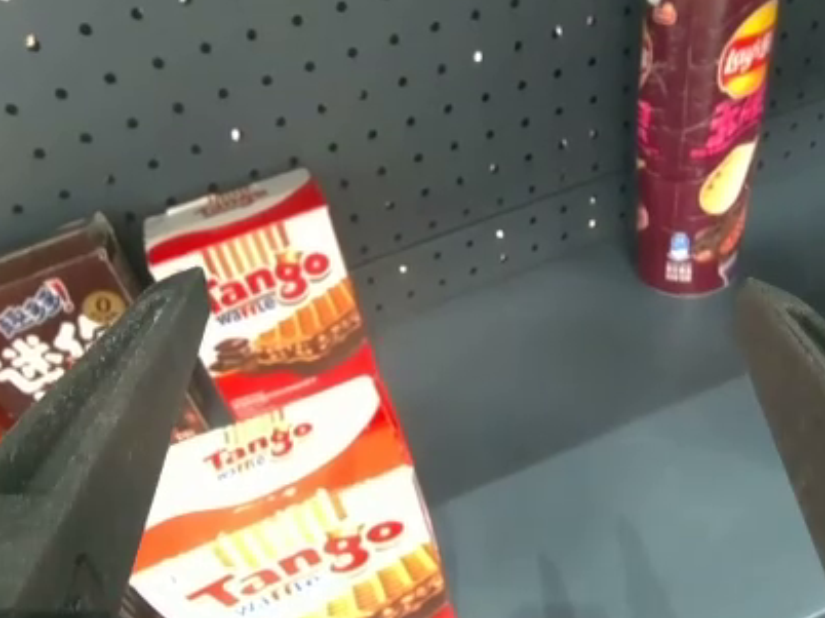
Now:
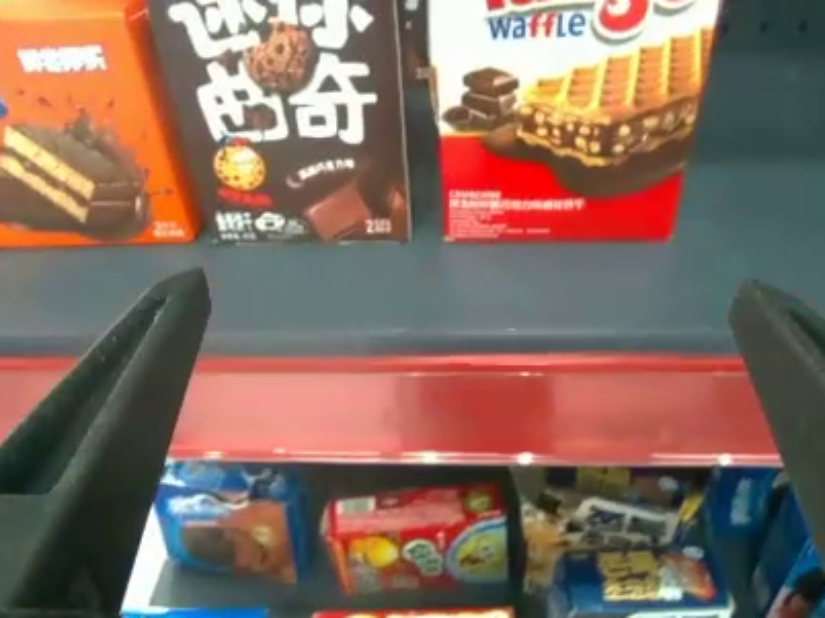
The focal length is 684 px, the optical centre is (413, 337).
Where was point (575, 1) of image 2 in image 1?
[305, 578]
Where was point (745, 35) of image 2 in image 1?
[460, 282]
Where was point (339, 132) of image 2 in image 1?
out of view
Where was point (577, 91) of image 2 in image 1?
[335, 612]
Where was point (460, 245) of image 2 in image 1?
out of view
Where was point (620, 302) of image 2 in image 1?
out of view
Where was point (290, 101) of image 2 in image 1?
out of view
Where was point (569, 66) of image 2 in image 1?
[320, 605]
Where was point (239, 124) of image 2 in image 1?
out of view
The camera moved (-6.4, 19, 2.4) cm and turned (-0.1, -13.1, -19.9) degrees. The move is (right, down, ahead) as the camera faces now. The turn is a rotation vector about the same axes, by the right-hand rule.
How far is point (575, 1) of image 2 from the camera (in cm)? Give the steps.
Same point in image 1: (305, 578)
Lens distortion: small
Corrected for the turn = (305, 578) rotated by (0.1, 13.1, 19.9) degrees = (386, 548)
Disparity in y = 548 - 1 = 547 px
Pixels from centre = 548 - 337 = 211 px
Depth = (focal length × move down - pixels from centre × move ahead) / disparity = (684 × 19 - 211 × 2.4) / 547 = (12996 - 506.4) / 547 = 12489.6 / 547 = 22.8 cm
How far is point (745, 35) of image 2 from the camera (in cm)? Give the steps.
Same point in image 1: (460, 282)
Lens distortion: small
Corrected for the turn = (460, 282) rotated by (0.1, 13.1, 19.9) degrees = (637, 326)
Disparity in y = 326 - 35 = 291 px
Pixels from centre = 326 - 337 = -11 px
Depth = (focal length × move down - pixels from centre × move ahead) / disparity = (684 × 19 - (-11) × 2.4) / 291 = (12996 - (-26.4)) / 291 = 13022.4 / 291 = 44.8 cm
